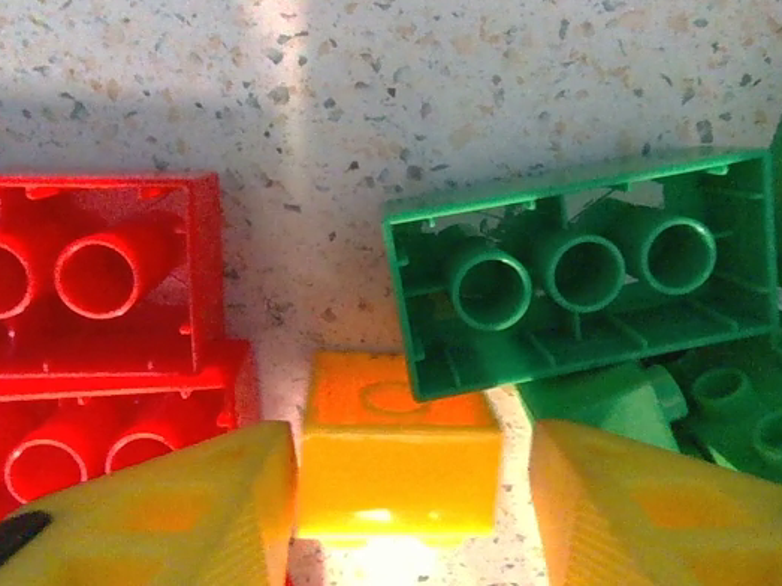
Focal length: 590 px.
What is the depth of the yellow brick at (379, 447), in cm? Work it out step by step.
Actual span ≈ 3.1 cm
Endpoints: (302, 443), (500, 455)
Span in the image = √((500 − 302)² + (455 − 443)²) = 198 px
Distance from the camera = focal length × actual span ÷ span in the image = 590 × 3.1 ÷ 198 = 9.2 cm
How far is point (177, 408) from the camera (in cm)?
9.8
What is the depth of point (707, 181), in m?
0.106
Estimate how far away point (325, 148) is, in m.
0.111
